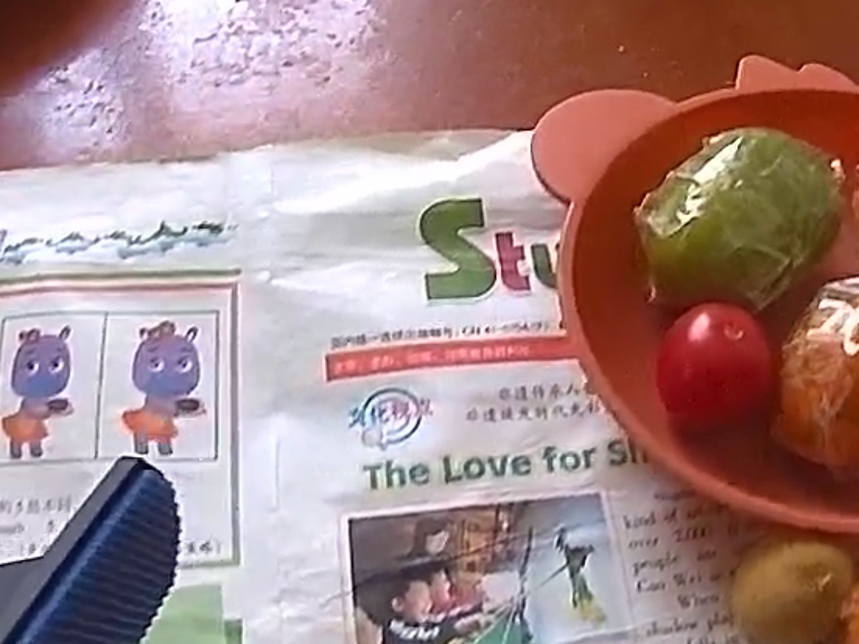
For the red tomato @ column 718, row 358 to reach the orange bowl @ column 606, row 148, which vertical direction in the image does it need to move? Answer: up
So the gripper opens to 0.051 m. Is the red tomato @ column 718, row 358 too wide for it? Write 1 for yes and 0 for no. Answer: 0
